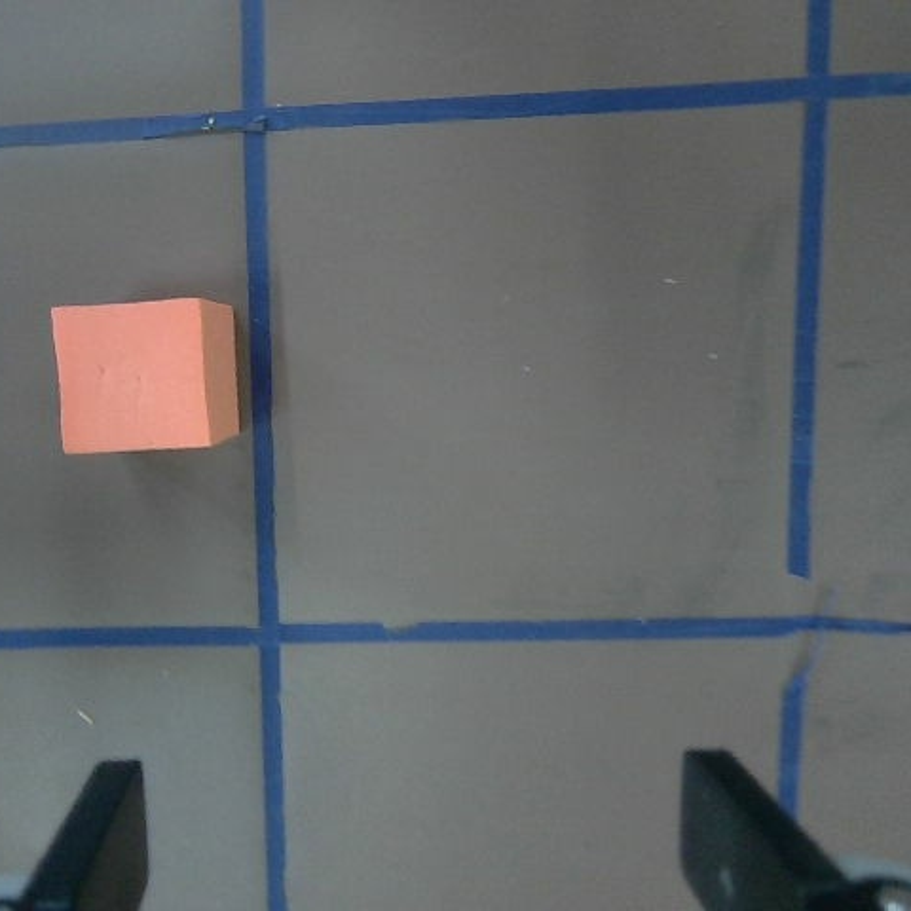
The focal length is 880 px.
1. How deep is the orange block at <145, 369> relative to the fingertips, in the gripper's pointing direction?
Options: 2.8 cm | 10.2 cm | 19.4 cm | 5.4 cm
19.4 cm
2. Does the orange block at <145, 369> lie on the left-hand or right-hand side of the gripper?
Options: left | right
left
